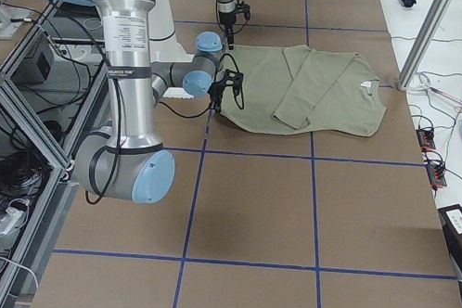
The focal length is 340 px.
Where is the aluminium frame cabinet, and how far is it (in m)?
(22, 142), 2.079 m
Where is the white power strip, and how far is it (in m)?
(8, 222), 1.862 m
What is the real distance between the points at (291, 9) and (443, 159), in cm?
105.5
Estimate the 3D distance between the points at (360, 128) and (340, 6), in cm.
88.0
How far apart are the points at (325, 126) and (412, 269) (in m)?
0.577
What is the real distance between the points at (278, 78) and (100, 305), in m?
1.074
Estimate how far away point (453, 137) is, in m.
1.430
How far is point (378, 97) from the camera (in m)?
1.415
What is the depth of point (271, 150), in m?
1.259
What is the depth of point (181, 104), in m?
1.394
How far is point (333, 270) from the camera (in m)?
1.005
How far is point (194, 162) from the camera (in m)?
1.227
